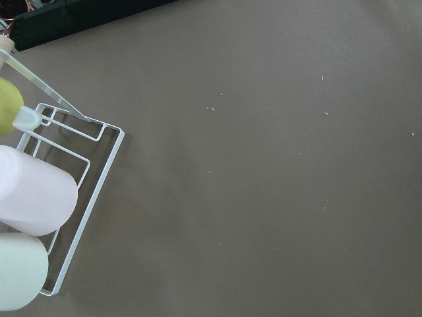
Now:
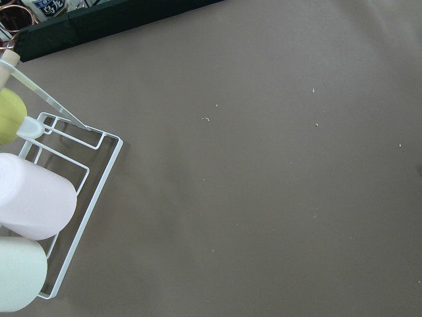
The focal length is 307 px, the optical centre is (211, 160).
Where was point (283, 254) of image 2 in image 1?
[292, 248]
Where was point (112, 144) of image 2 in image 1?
[113, 135]
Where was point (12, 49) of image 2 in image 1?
[7, 37]
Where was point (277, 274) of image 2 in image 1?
[286, 268]
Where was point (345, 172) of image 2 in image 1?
[356, 162]
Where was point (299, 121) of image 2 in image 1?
[307, 109]
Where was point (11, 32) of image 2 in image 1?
[7, 20]
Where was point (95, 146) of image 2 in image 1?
[95, 138]
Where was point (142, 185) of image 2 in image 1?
[145, 178]
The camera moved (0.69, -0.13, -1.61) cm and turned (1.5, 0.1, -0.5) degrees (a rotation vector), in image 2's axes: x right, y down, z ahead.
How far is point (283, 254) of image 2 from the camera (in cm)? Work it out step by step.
Match in image 1: (292, 248)
Lens distortion: small
Without the rotation = (292, 248) rotated by (-1.5, -0.1, 0.5) degrees = (291, 257)
Disparity in x = 291 − 283 = 8 px, too small to triangulate
Depth ≈ 40.1 cm
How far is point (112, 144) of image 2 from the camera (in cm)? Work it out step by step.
Match in image 1: (113, 135)
Lens distortion: small
Without the rotation = (113, 135) rotated by (-1.5, -0.1, 0.5) degrees = (113, 142)
Disparity in y = 142 − 144 = -2 px, too small to triangulate
Depth ≈ 45.5 cm
